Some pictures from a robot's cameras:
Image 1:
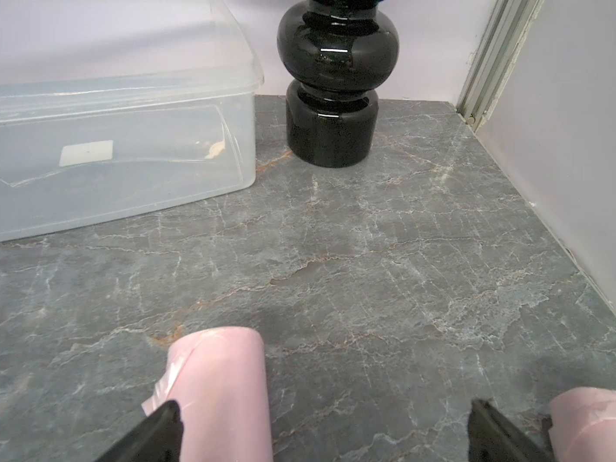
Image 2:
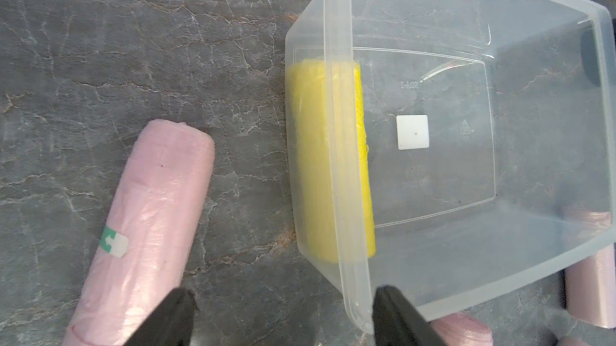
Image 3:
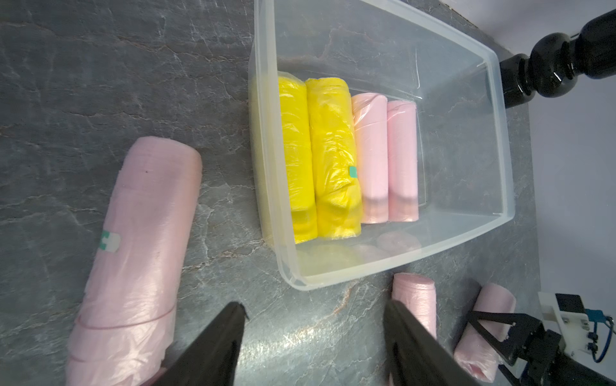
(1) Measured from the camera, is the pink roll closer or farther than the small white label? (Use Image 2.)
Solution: closer
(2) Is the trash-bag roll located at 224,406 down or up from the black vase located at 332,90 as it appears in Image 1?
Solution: down
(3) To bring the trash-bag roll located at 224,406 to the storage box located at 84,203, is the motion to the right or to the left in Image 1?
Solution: left
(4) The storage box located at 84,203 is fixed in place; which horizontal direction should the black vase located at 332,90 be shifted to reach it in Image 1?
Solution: left
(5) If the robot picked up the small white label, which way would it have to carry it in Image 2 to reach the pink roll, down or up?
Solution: down
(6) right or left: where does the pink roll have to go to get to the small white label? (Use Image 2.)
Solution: right
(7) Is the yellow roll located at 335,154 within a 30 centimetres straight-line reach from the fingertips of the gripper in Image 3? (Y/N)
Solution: Y
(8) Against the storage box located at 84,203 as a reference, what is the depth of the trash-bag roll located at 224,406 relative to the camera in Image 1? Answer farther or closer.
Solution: closer
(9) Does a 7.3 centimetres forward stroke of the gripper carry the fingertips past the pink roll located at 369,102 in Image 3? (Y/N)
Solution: N
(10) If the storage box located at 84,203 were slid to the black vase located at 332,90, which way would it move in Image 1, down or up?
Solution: up
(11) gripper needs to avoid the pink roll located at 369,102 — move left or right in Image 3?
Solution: left
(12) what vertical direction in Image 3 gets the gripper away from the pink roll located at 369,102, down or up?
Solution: down
